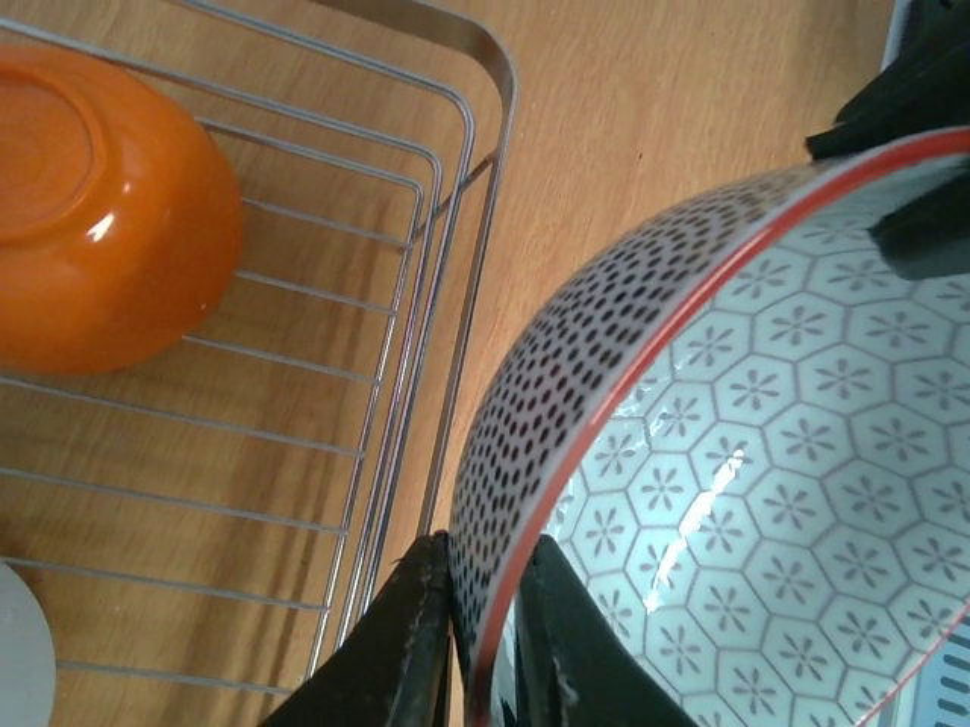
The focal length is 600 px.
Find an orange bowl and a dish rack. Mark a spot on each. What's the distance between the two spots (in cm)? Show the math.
Orange bowl: at (123, 203), depth ≈ 18.2 cm
Dish rack: at (200, 521), depth ≈ 24.0 cm
Gap across the image ≈ 11.5 cm
Depth gap = 24.0 - 18.2 = 5.8 cm
Distance = √(gap across the image² + depth gap²) = √(11.5² + 5.8²) = 12.9 cm
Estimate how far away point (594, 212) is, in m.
0.30
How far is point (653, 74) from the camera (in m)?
0.33
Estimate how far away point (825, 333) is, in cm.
11.7
